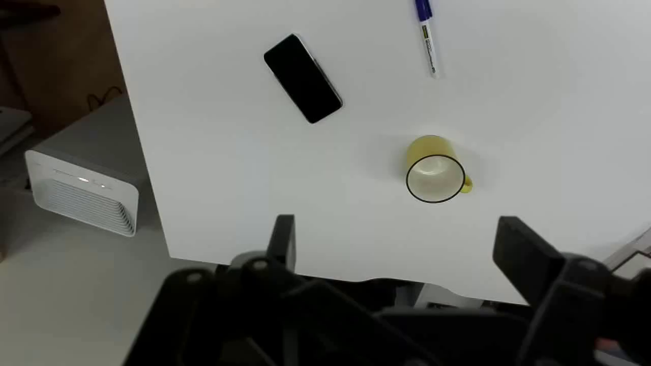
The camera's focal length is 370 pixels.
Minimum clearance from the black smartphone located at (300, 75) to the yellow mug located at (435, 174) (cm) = 14
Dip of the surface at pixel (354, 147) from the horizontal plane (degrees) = 0
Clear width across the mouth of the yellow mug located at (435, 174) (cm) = 10
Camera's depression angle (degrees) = 56
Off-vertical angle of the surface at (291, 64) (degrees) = 89
